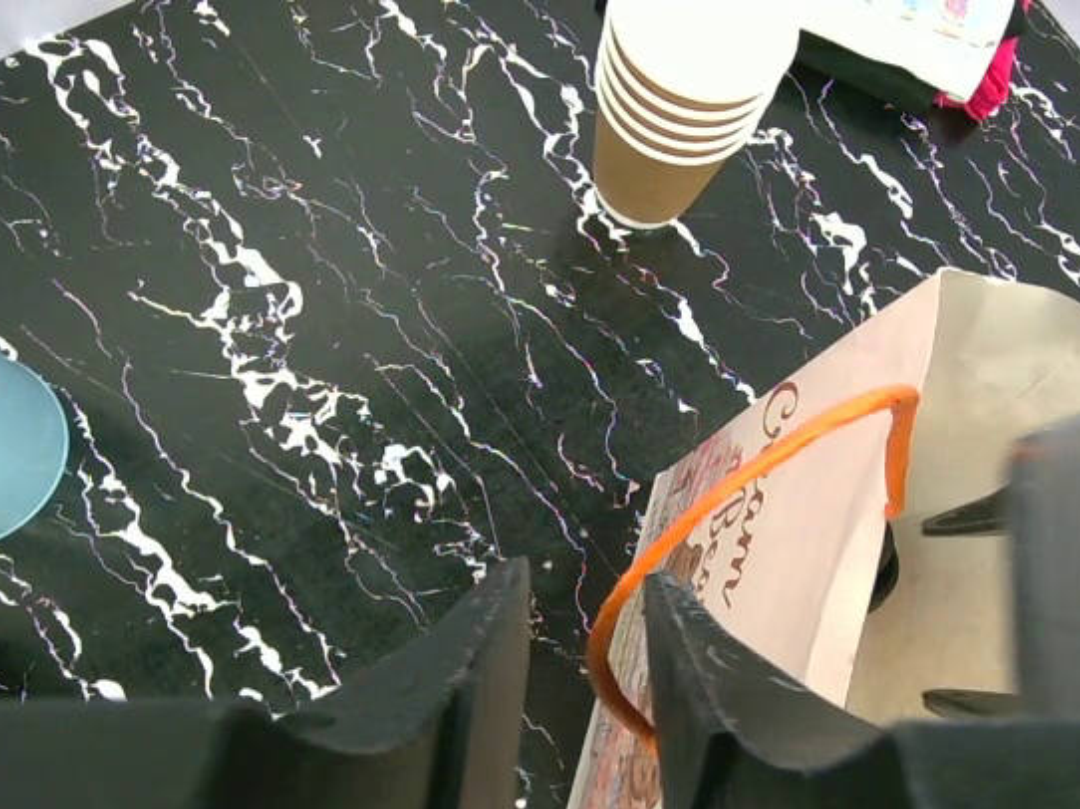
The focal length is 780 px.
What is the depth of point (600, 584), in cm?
43.6
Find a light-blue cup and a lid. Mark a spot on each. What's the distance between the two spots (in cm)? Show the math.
Light-blue cup: at (14, 443), depth ≈ 35.8 cm
Lid: at (714, 50), depth ≈ 34.6 cm
Difference across the image ≈ 36.8 cm
Depth difference = 35.8 - 34.6 = 1.2 cm
Straight-line distance = √(difference across the image² + depth difference²) = √(36.8² + 1.2²) = 36.8 cm
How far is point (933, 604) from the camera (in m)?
0.341
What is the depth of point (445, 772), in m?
0.060
